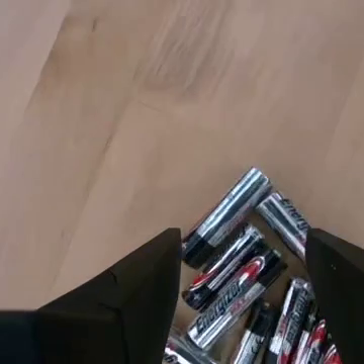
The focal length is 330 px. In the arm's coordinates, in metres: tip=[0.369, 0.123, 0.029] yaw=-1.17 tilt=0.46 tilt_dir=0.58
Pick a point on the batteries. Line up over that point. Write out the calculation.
Batteries: pixel (239, 273)
Where the gripper would land: (251, 237)
Gap right in the image ≈ -0.007 m
Gap up in the image ≈ -0.016 m
Image right, in the arm's axes = (cos(yaw), sin(yaw)) = (cos(-1.17), sin(-1.17)) = (0.390, -0.921)
Image up, in the arm's axes = (-sin(yaw), cos(yaw)) = (0.921, 0.390)
Move = gap right * image right + gap up * image up = -0.007 * (0.390, -0.921) + (-0.016) * (0.921, 0.390) = (-0.017, 0.000) m
Goal = tip + move = (0.369, 0.123) + (-0.017, 0.000) = (0.352, 0.123) m
Length of the move = sqrt((-0.017)^2 + 0.000^2) = 0.017 m
Lined up before the move (within 0.02 m)? 0.017 < 0.02, so yes
